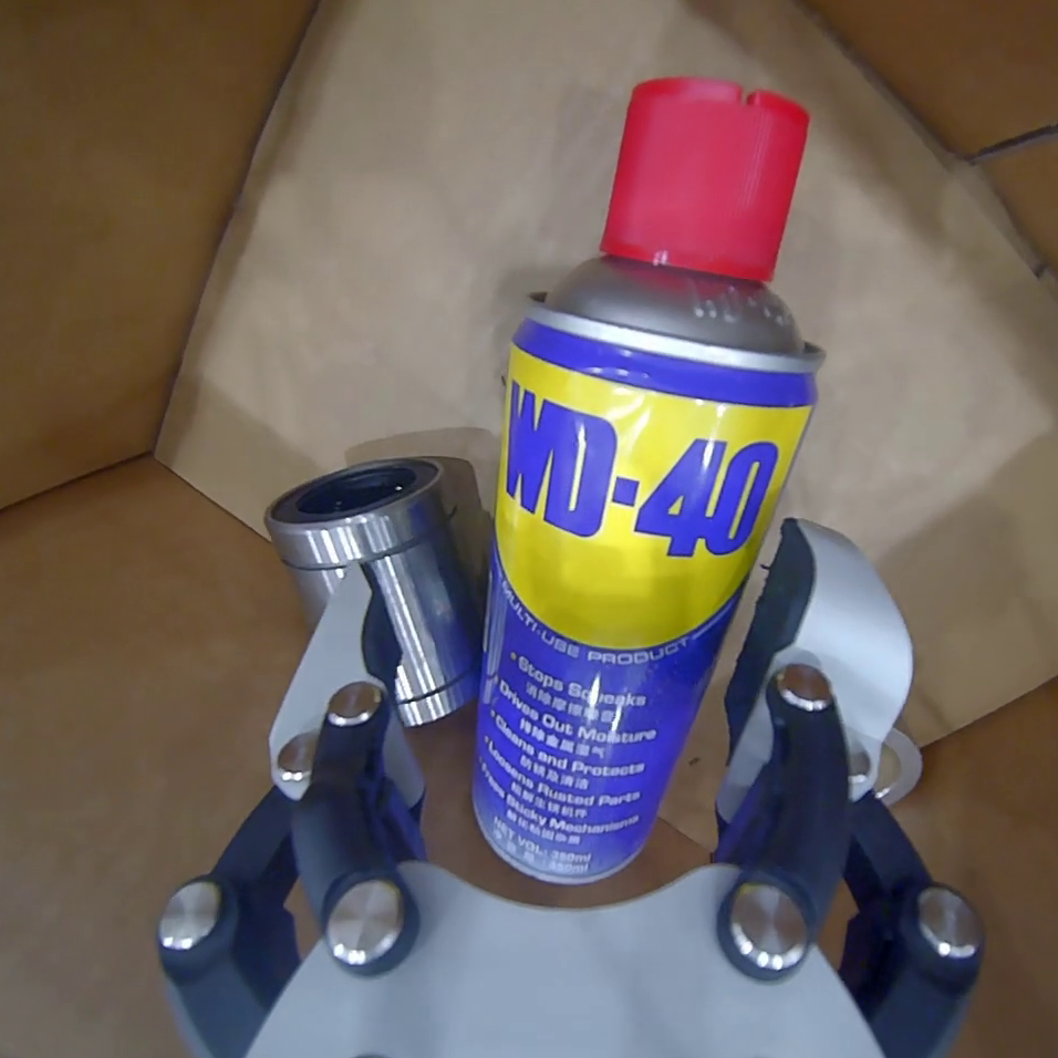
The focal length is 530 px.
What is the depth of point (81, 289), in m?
0.118
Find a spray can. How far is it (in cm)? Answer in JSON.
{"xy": [659, 383], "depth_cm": 8.6}
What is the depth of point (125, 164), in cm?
10.6
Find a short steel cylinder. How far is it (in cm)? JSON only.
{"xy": [379, 517], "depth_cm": 13.5}
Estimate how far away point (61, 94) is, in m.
0.083
